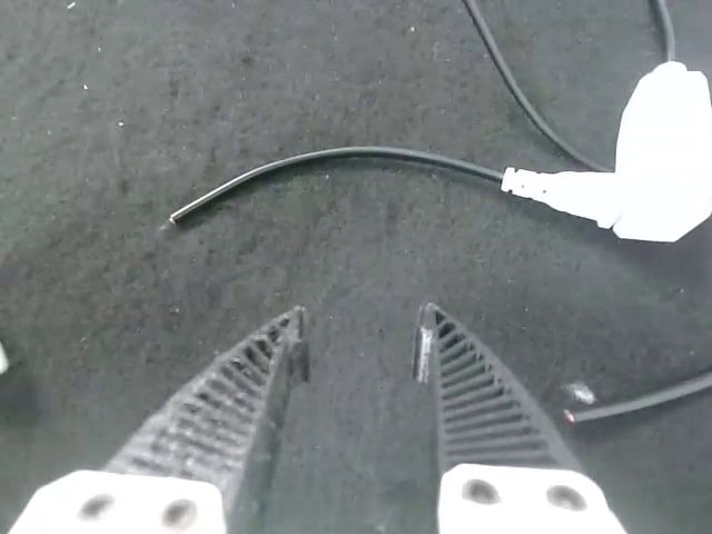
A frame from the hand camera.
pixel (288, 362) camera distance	115 mm
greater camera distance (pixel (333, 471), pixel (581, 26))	pixel (581, 26)
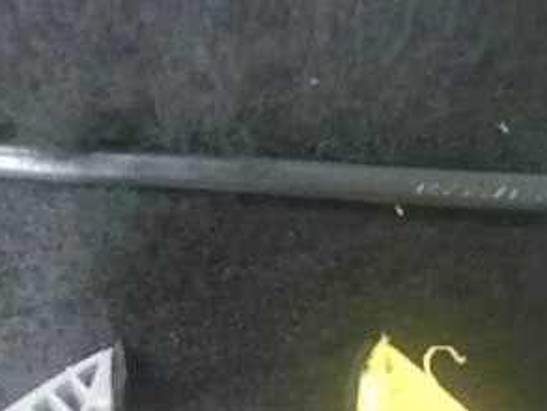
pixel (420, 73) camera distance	113 mm
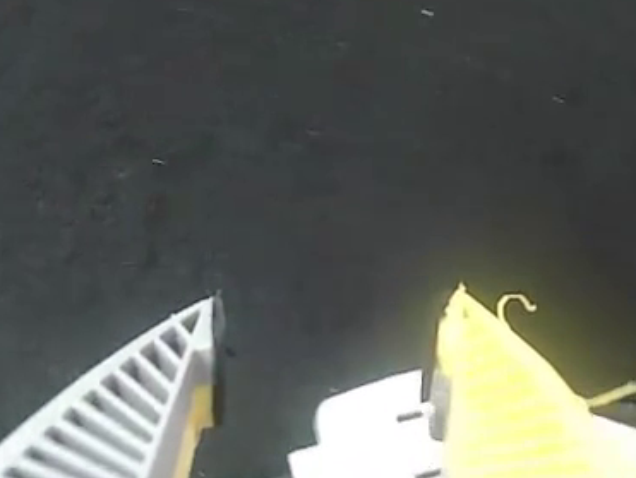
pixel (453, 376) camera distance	98 mm
